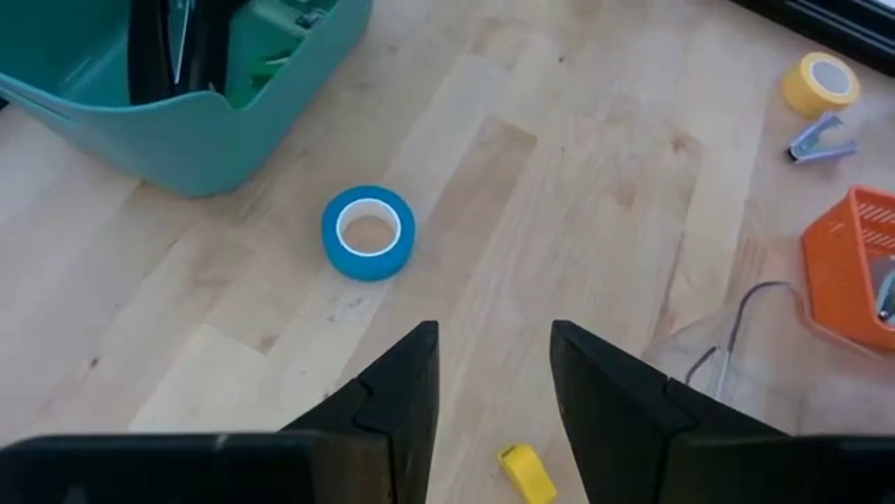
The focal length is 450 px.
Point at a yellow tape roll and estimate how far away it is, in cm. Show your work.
Location: (821, 86)
Edge pixels: (798, 111), (845, 63)
Size in pixels = √((845 - 798)² + (111 - 63)²) = 67 px
Physical size ≈ 6.5 cm
Distance = focal length · physical size / size in pixels = 450 · 6.5 / 67 = 43.7 cm
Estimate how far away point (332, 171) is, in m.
0.340
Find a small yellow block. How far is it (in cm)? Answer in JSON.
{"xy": [520, 461], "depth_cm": 26.6}
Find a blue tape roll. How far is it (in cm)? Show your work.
Location: (368, 200)
Edge pixels: (368, 186), (368, 280)
Size in pixels = 280 - 186 = 94 px
Physical size ≈ 6.4 cm
Distance = focal length · physical size / size in pixels = 450 · 6.4 / 94 = 30.6 cm
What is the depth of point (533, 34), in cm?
42.3
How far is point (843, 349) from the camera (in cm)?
35.4
